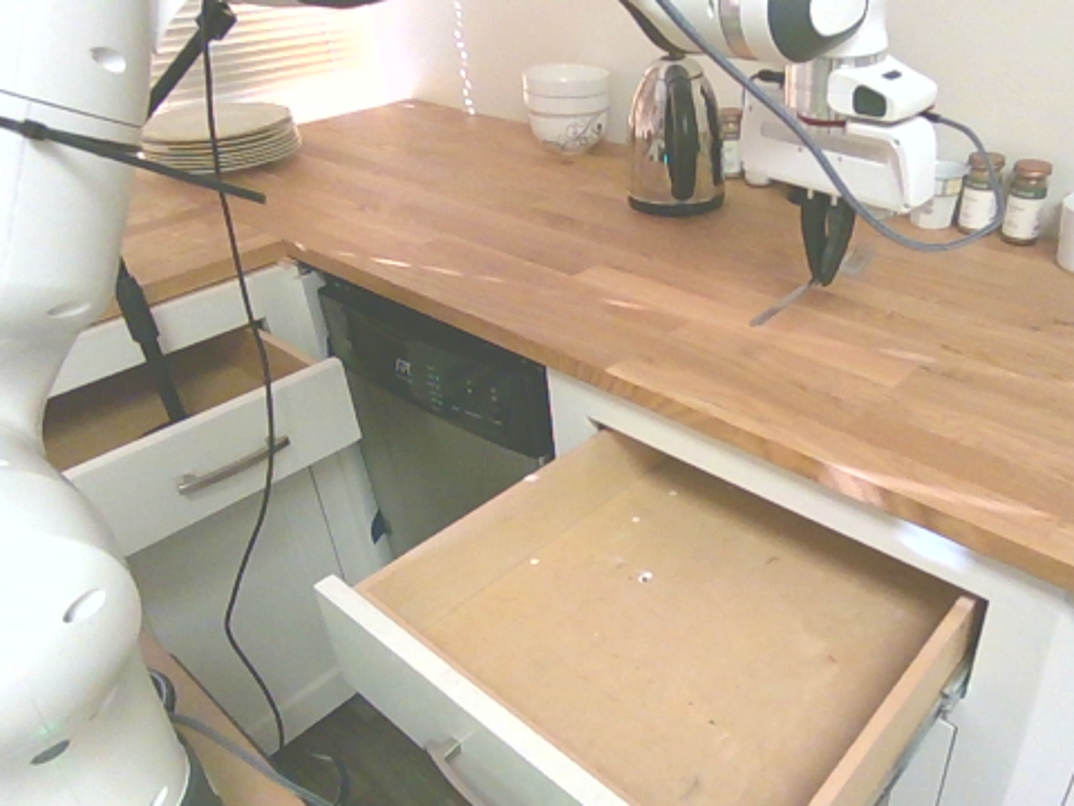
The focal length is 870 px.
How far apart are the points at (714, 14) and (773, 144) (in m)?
0.183
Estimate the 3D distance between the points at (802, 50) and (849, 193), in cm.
16.8
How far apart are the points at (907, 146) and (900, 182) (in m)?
0.034
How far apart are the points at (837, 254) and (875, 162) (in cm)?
11.2
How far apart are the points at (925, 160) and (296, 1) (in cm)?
51.2
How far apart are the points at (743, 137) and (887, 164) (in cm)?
16.0
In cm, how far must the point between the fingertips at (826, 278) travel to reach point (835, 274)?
1.2
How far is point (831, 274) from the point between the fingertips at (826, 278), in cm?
1.6
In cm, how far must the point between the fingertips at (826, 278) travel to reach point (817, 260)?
2.5
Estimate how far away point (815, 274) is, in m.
0.861
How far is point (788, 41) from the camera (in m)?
0.635
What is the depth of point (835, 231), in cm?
82.0
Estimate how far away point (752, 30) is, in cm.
64.0
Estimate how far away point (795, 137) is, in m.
0.801
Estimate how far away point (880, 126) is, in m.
0.719
